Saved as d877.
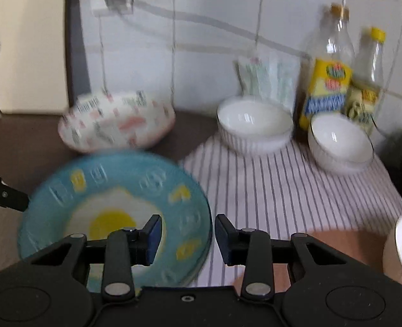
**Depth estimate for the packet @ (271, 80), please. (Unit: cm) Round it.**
Somewhere near 38 centimeters.

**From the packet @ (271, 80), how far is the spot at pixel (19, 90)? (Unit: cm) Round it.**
Best guess: 53 centimeters.

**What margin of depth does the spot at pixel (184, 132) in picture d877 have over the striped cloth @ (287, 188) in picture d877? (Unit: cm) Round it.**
The spot at pixel (184, 132) in picture d877 sits 9 centimeters further back.

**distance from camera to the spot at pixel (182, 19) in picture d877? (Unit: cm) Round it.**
About 36 centimeters.

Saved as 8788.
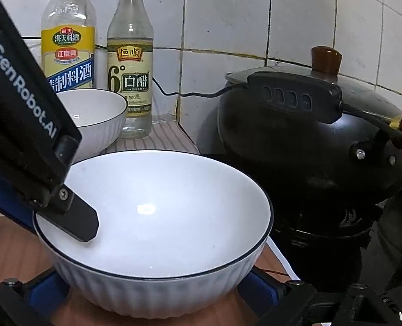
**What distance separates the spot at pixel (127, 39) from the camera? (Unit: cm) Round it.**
Roughly 34 centimeters.

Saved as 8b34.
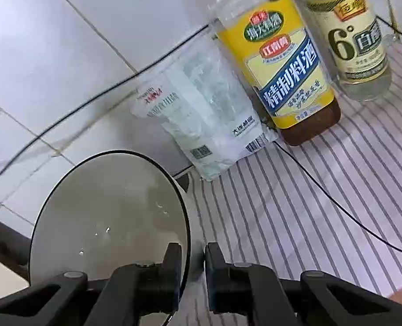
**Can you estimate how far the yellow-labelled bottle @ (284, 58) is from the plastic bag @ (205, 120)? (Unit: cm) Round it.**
It comes to 11 centimeters.

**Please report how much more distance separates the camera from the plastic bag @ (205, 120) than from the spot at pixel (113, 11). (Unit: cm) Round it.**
The plastic bag @ (205, 120) is 6 centimeters farther back.

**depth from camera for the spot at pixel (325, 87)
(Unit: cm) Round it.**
The depth is 30 centimeters.

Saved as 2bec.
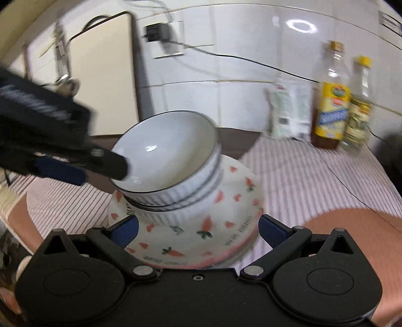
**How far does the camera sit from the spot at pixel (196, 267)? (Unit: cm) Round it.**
I'd say 15 centimeters.

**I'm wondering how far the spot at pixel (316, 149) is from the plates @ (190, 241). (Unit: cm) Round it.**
It's about 35 centimeters.

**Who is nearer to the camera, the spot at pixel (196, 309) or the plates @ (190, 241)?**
The spot at pixel (196, 309) is in front.

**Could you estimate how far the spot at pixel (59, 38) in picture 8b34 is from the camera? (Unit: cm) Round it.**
The camera is 29 centimeters from the spot at pixel (59, 38) in picture 8b34.

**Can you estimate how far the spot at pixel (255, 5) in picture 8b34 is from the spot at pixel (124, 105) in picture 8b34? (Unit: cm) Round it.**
About 19 centimeters apart.

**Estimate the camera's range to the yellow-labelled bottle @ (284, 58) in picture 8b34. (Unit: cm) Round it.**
It's about 27 centimeters away.

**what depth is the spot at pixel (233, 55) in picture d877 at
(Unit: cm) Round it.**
Around 39 centimeters.

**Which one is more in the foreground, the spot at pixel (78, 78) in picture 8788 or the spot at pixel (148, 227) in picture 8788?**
The nearer one is the spot at pixel (148, 227) in picture 8788.

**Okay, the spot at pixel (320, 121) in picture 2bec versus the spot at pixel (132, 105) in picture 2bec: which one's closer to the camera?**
Closer: the spot at pixel (320, 121) in picture 2bec

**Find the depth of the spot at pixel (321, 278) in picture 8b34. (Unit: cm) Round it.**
Approximately 9 centimeters.

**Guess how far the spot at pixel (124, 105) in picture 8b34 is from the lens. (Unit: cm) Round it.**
Maybe 36 centimeters.

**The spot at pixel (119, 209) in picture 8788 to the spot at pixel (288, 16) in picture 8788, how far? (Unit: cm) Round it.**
My estimate is 46 centimeters.

